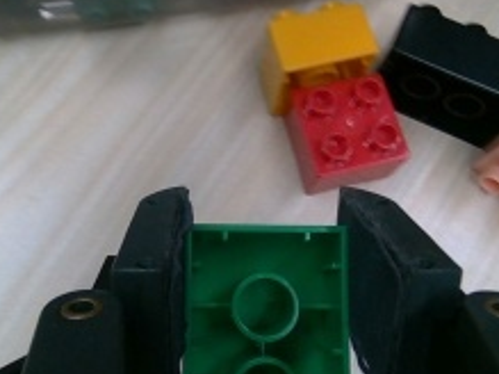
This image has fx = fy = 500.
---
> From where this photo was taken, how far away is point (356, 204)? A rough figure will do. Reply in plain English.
Roughly 10 centimetres.
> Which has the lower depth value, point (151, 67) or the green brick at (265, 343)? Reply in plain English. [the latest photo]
The green brick at (265, 343) is nearer the lens.
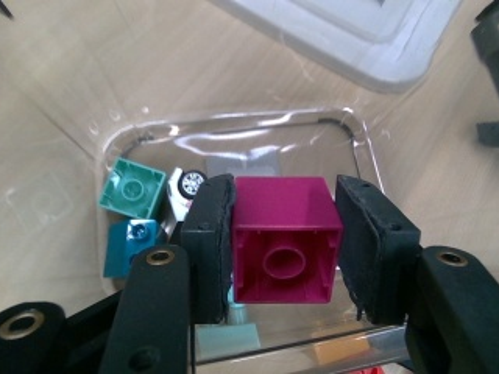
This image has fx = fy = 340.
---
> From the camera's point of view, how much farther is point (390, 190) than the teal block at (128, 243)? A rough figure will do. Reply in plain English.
About 6 centimetres.
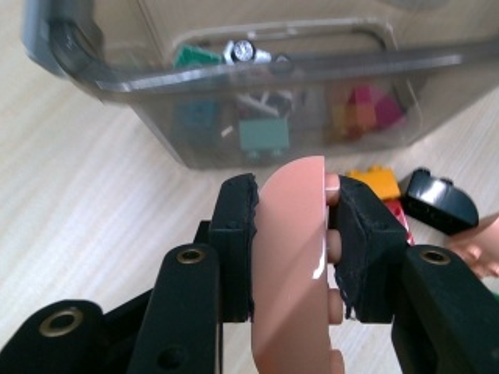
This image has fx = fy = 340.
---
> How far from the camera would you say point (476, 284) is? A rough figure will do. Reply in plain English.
6 centimetres or so.
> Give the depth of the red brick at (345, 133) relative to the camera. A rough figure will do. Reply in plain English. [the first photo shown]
16 centimetres.
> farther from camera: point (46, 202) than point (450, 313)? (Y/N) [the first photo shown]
Y
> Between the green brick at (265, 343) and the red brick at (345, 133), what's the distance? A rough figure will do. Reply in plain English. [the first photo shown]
Somewhere around 9 centimetres.
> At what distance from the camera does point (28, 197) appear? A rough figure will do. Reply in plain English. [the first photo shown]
It's 17 centimetres away.
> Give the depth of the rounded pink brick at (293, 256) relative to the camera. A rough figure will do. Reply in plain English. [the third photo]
It's roughly 9 centimetres from the lens.
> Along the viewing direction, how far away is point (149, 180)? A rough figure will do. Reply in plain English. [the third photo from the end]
It's 17 centimetres away.
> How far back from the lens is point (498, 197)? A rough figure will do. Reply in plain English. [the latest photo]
Around 24 centimetres.
